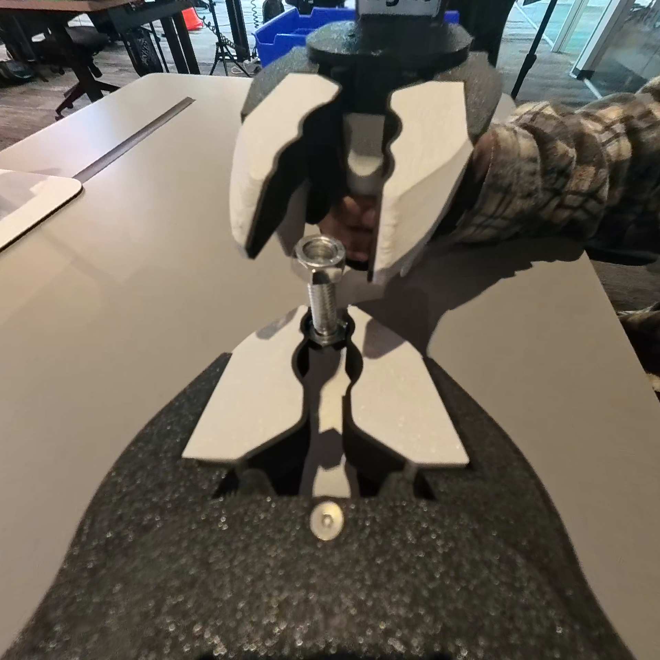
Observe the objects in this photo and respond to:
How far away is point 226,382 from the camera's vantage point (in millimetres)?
83

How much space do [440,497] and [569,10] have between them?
5980mm

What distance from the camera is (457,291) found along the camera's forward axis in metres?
0.243

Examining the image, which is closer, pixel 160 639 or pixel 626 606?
pixel 160 639

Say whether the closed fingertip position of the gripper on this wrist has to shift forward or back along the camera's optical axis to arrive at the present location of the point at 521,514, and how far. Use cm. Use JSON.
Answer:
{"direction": "back", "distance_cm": 8.9}

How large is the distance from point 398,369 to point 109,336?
0.770ft

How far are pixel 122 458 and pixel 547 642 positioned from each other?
3.20 inches

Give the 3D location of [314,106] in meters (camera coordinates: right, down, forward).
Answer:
(-0.006, -0.082, 0.102)

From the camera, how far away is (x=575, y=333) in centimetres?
21.7

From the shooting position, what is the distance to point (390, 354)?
95mm

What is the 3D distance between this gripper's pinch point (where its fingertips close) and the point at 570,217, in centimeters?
24.3

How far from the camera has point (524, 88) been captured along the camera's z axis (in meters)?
2.714

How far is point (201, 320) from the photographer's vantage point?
227mm

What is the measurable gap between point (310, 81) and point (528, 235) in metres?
0.248

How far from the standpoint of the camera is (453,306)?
0.765 ft

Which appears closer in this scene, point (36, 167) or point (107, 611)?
point (107, 611)

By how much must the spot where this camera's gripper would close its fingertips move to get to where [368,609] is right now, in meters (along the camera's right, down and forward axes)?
(0.006, 0.050, -0.104)

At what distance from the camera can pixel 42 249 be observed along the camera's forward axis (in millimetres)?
278

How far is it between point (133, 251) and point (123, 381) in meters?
0.147

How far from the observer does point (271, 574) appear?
1.69 inches

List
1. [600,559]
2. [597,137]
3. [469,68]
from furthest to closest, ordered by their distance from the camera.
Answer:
[597,137] → [600,559] → [469,68]

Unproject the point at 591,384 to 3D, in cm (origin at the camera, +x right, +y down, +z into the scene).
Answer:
(18.2, 3.8, 19.3)

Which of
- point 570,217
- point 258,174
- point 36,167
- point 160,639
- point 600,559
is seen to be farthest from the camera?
point 36,167

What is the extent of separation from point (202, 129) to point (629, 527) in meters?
0.634

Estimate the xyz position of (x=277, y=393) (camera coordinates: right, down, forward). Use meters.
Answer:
(-0.015, 0.018, 0.079)

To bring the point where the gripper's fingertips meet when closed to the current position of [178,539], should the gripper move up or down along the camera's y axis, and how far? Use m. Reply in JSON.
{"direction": "down", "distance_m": 0.045}

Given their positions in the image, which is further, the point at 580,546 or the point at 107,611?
the point at 580,546
